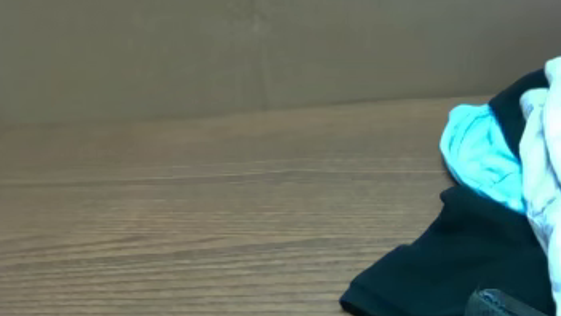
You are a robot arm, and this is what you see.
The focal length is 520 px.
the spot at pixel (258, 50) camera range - 608 millimetres.
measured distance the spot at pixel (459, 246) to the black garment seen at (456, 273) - 30 millimetres.
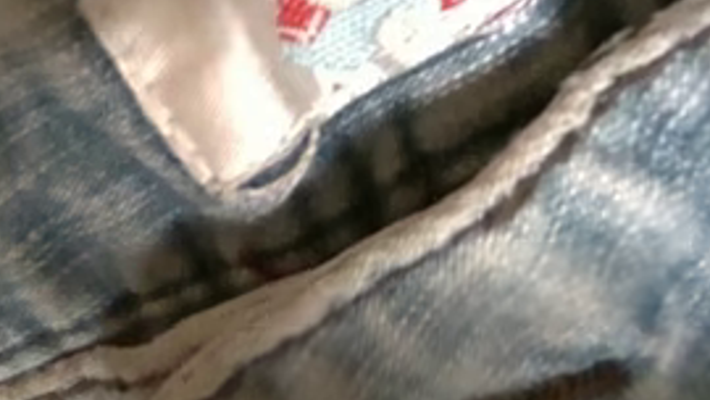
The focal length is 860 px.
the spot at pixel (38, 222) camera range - 74 millimetres.
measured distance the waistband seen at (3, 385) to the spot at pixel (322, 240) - 34 millimetres.
